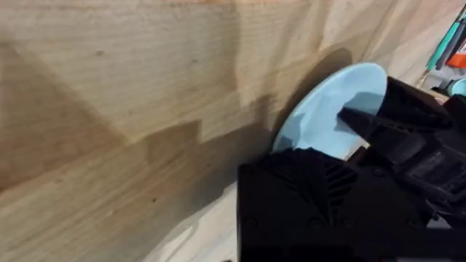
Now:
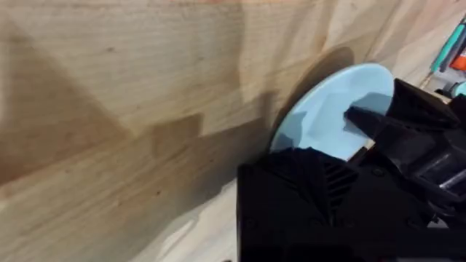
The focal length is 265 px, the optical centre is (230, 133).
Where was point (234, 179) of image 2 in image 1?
[235, 182]
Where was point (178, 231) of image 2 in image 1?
[177, 238]
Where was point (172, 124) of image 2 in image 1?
[167, 129]
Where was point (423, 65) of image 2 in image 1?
[419, 63]
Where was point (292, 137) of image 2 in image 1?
[291, 137]
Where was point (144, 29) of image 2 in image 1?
[134, 31]
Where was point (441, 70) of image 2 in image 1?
[437, 68]
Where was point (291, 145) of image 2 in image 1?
[291, 146]
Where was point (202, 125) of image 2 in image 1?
[199, 130]
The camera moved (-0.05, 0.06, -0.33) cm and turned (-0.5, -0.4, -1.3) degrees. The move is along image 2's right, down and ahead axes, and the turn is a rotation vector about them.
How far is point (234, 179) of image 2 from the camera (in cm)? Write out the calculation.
In image 1: (235, 182)
Lens distortion: small
Corrected for the turn = (235, 182) rotated by (0.5, 0.4, 1.3) degrees = (236, 180)
Disparity in x = 236 - 234 = 2 px, too small to triangulate
Depth by eye ≈ 18.5 cm
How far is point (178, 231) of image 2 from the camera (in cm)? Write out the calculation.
In image 1: (177, 238)
Lens distortion: small
Corrected for the turn = (177, 238) rotated by (0.5, 0.4, 1.3) degrees = (177, 234)
Disparity in y = 234 - 231 = 3 px, too small to triangulate
Depth by eye ≈ 16.9 cm
